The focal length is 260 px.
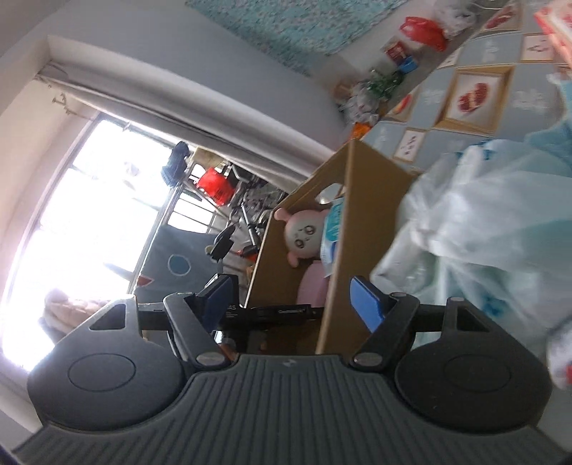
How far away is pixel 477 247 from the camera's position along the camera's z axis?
139mm

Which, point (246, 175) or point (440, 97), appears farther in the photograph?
point (246, 175)

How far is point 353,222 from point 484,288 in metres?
0.18

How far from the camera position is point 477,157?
0.549 feet

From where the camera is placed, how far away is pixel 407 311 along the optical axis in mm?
80

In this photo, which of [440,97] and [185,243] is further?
[185,243]

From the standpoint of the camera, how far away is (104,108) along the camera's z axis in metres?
1.51

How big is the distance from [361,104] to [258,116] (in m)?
0.69

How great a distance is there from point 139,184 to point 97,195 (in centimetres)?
55.9

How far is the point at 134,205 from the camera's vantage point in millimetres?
2730

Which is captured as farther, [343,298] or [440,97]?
[440,97]

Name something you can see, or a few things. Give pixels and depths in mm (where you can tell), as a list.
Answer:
- crumpled translucent plastic bag (482, 222): 137 mm
- bright window (89, 200)
- red basket (214, 184): 2414 mm
- patterned tablecloth (471, 96): 301 mm
- box (361, 222): 308 mm
- doll (304, 233): 526 mm

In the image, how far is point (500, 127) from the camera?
0.790ft

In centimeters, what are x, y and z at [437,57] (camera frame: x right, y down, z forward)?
(86.6, -97.1, 116.2)

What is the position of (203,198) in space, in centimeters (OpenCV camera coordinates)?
(-86.9, -26.2, 263.3)

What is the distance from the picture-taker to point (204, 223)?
2920 mm

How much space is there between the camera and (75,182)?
7.987 feet

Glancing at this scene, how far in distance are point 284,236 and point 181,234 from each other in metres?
2.41
